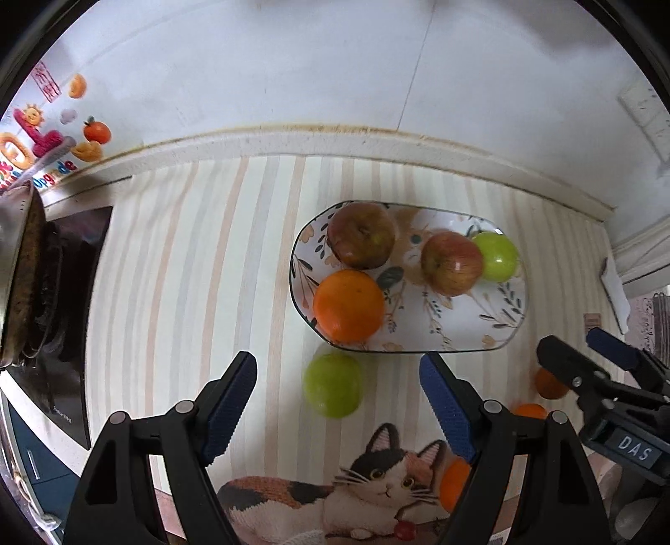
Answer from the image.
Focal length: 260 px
Q: If a grasp were aimed at the exact centre of this view, on which side of the gripper would the red apple @ (x=451, y=263) be, left or right?
A: Right.
Q: Looking through the back of a transparency of this image, is the orange @ (x=349, y=305) on the right or left of the green apple @ (x=498, y=257)?
A: Right.
Q: If you counted objects on each side of the photo's vertical midline, which side's count, left or right, would leave out the green apple @ (x=498, y=257)?
A: Left.
Q: Which side of the red apple @ (x=451, y=263), left or right in the image, would need padding to protect it from a sideways knock against the orange @ (x=349, y=305)?
A: Left.
Q: Would the floral oval plate @ (x=482, y=331) mostly fit inside a crop of the image's left half?
A: No.
